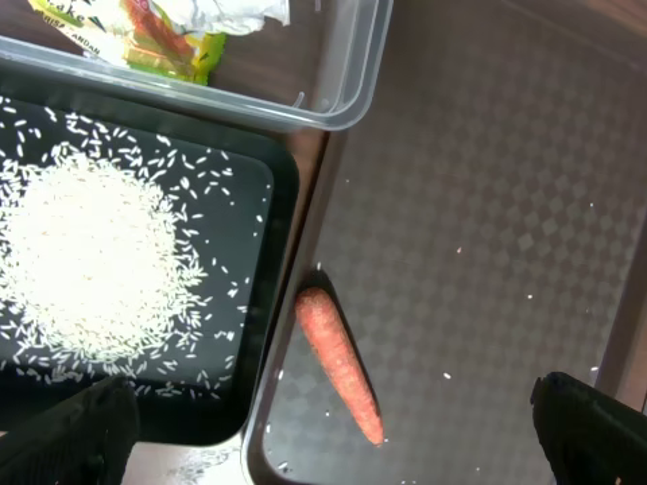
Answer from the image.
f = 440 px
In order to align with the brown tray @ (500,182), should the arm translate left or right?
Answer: right
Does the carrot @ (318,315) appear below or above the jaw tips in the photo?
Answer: Above
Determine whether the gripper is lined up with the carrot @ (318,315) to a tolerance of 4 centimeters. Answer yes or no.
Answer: No
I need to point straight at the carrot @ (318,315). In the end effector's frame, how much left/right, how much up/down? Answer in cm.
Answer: left 0.8 / down 9.6
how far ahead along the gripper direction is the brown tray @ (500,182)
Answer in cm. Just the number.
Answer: 25.1
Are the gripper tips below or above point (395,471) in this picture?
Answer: Above
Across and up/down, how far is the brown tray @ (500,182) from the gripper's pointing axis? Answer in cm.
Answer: right 12.9 / down 3.3
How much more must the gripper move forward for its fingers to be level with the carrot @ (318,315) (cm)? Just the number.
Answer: 16.5
